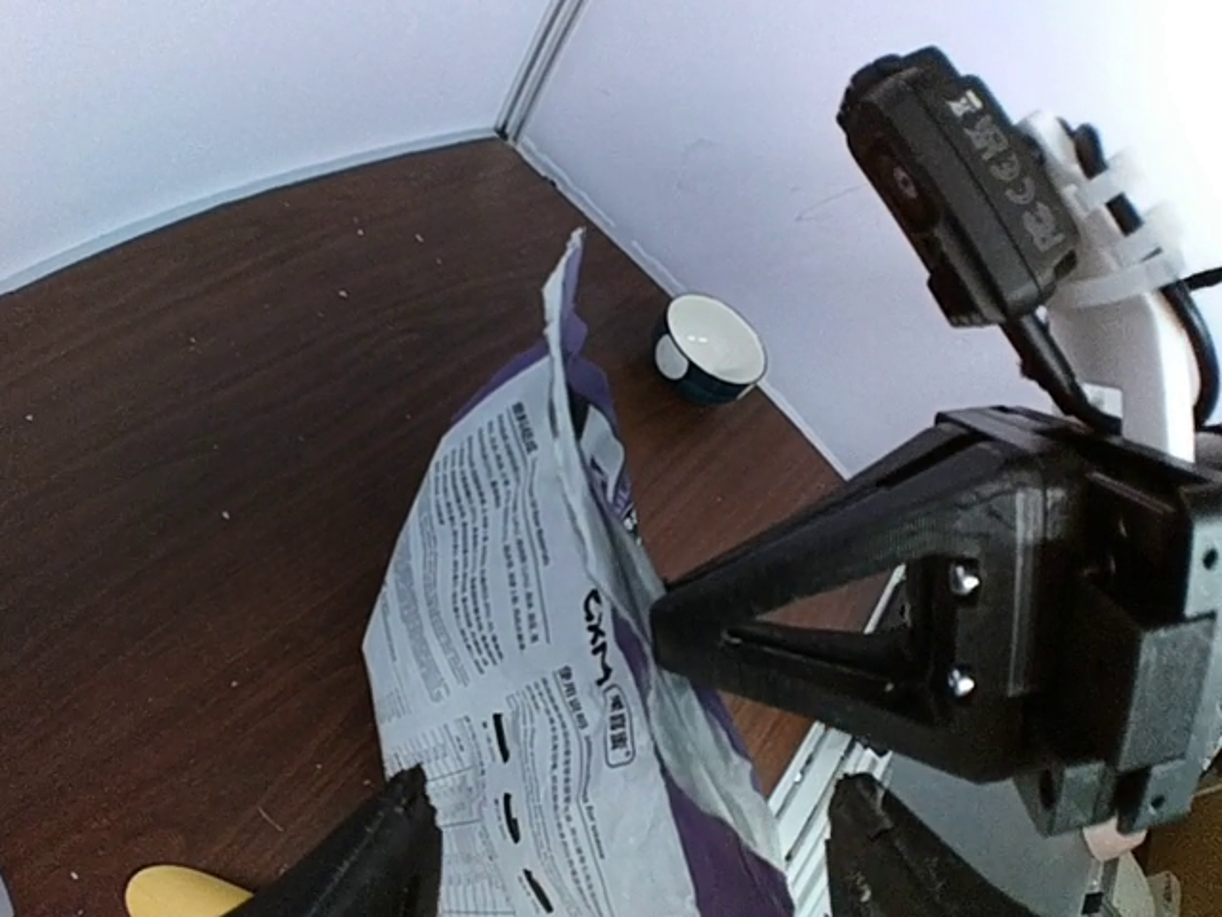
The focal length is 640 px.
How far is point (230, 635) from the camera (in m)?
0.335
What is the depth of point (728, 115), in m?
0.617
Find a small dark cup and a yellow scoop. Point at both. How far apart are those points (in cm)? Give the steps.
Small dark cup: pixel (711, 354), depth ≈ 59.3 cm
Yellow scoop: pixel (159, 889), depth ≈ 23.6 cm
Offset across the image ≈ 47.7 cm
Depth offset = 59.3 - 23.6 = 35.7 cm
Distance = sqrt(offset across the image^2 + depth offset^2) = sqrt(47.7^2 + 35.7^2) = 59.6 cm
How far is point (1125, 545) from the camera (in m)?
0.083
